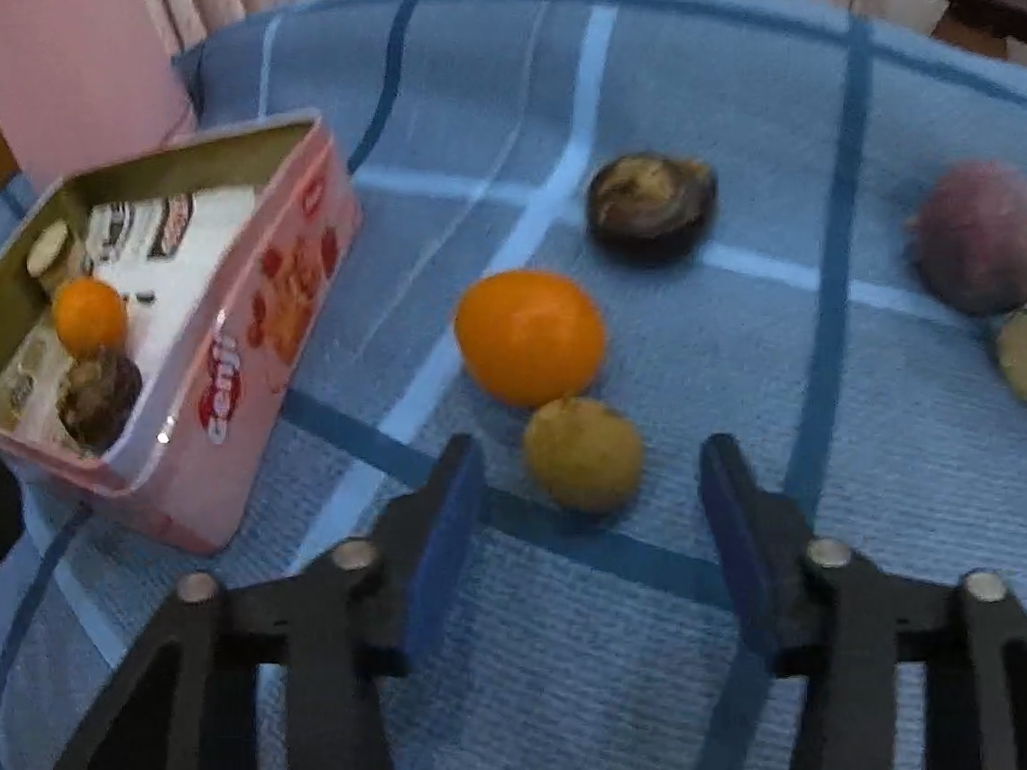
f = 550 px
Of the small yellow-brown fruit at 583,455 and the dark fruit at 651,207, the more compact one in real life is the small yellow-brown fruit.
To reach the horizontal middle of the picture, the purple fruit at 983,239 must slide left.
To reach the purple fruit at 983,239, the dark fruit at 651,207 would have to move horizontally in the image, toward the right.
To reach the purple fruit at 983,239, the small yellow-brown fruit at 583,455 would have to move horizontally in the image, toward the right.
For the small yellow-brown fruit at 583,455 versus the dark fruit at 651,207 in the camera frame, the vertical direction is down.
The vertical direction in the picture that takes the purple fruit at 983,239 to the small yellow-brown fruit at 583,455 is down.
